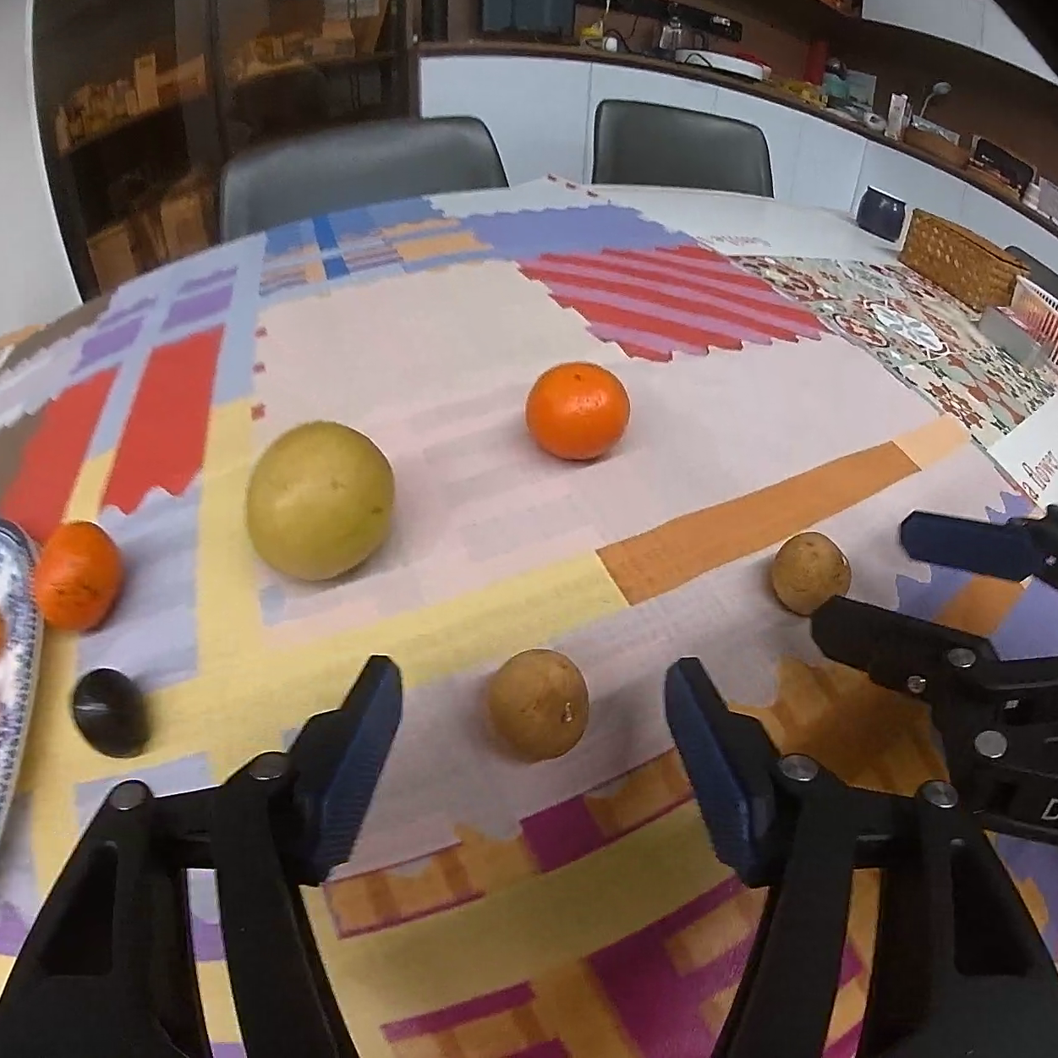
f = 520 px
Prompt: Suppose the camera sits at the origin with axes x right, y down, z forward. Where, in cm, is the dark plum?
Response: [-12.2, 5.1, 10.6]

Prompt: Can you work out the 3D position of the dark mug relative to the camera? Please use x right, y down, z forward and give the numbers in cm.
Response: [60.1, -54.9, 61.1]

